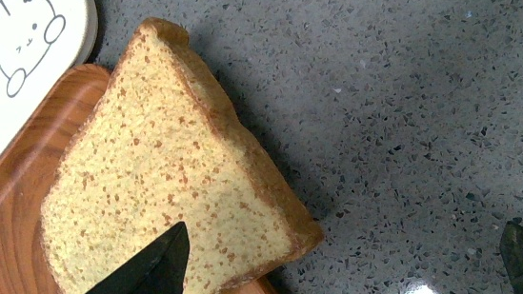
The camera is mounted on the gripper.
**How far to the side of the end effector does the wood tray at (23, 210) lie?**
18.3 centimeters left

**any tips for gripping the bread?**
Pinch it lightly by the crust edges so the soft middle doesn't get squashed.

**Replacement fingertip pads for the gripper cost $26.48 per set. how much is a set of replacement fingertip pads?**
$26.48 per set

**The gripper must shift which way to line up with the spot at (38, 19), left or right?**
left

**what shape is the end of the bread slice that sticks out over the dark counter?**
a pointed corner

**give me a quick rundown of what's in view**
A slice of bread lies on a brown plate or tray, with one end hanging over a dark speckled countertop. Part of a white item with thin dark line markings shows in the top left corner. Dark gripper tips poke in at the bottom and right edges.

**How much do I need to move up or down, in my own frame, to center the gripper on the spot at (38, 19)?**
2.0 centimeters up

